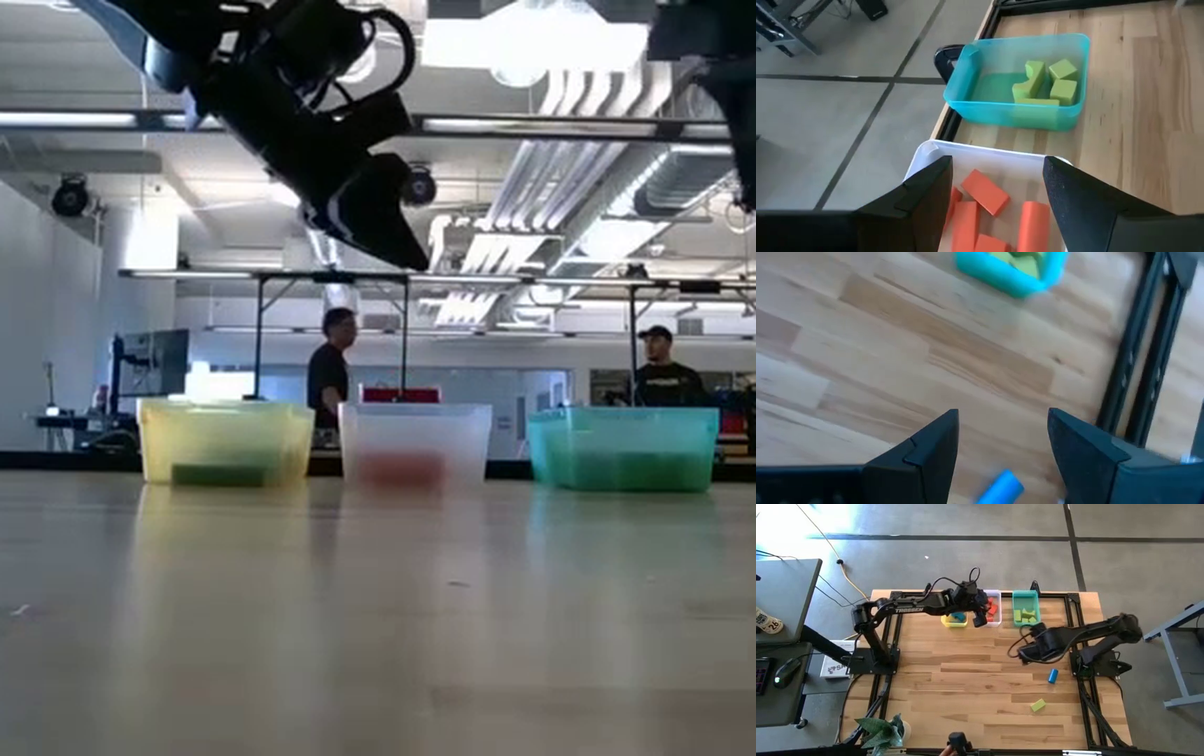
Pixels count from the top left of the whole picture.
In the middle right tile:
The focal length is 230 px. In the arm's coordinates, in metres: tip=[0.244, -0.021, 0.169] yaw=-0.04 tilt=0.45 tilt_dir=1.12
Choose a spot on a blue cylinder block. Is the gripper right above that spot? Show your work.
Blue cylinder block: pixel (1000, 487)
Going straight down, the gripper lands at: (964, 401)
Gap right in the image ≈ 0.042 m
Gap up in the image ≈ -0.101 m
Image right, in the arm's axes = (cos(yaw), sin(yaw)) = (cos(-0.04), sin(-0.04)) = (0.999, -0.040)
Image up, in the arm's axes = (-sin(yaw), cos(yaw)) = (0.040, 0.999)
Move = gap right × image right + gap up × image up = 0.042 × (0.999, -0.040) + (-0.101) × (0.040, 0.999) = (0.038, -0.103) m
Target = tip + move = (0.244, -0.021) + (0.038, -0.103) = (0.282, -0.124) m
Length of the move = √(0.038² + (-0.103)²) = 0.110 m
Lined up (within 0.02 m)? 0.110 ≥ 0.02, so no
